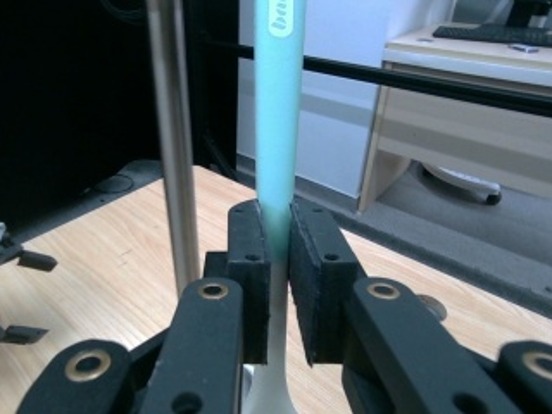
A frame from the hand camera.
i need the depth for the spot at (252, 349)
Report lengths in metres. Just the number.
0.08
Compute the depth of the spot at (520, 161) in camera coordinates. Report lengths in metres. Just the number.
1.32
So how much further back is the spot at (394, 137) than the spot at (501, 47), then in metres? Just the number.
0.23
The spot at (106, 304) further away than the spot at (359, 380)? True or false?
True
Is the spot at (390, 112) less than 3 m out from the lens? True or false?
True
